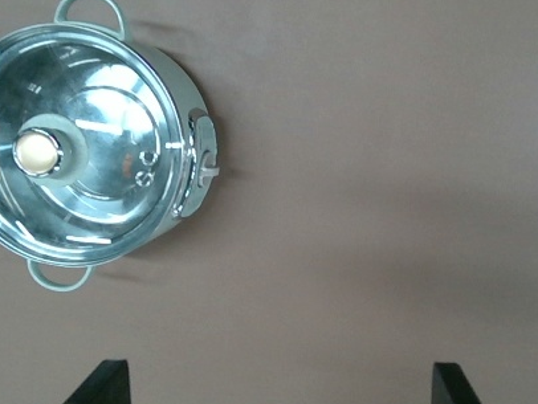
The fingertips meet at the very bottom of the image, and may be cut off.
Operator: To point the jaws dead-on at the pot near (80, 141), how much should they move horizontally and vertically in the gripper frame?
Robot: You'd move 20.7 cm left and 8.6 cm up.
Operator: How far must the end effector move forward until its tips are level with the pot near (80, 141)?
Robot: About 32.2 cm.
